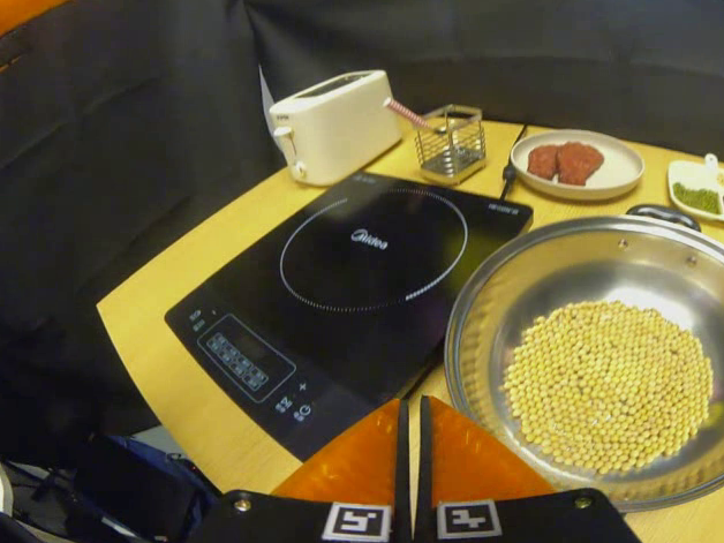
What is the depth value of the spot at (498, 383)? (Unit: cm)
That's 25.6 cm.

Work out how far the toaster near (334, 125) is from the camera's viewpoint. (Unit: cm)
Approximately 53.9 cm.

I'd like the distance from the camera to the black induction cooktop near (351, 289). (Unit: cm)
The depth is 33.5 cm.

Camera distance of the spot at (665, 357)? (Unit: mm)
Roughly 221 mm from the viewpoint.

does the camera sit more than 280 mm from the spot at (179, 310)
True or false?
True

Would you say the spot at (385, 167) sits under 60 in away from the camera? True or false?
True

